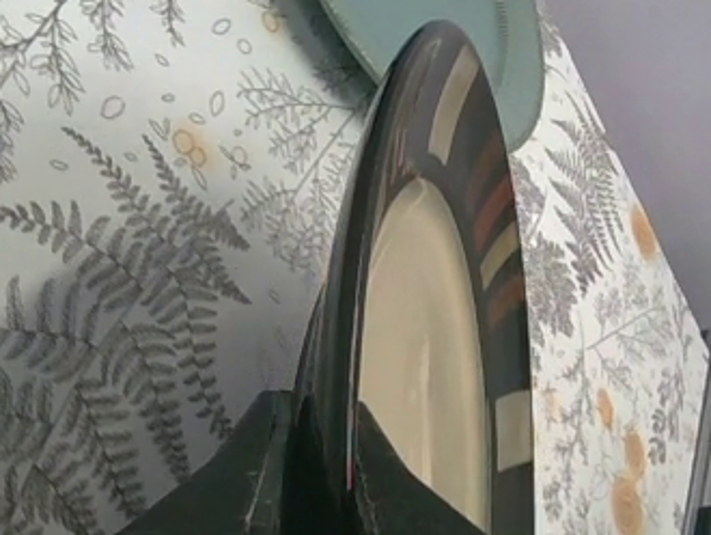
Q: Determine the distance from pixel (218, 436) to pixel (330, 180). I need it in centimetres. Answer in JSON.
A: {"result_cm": 11.8}
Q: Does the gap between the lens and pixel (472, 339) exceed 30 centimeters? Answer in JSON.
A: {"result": false}
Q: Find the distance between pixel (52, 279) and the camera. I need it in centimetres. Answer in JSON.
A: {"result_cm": 21.5}
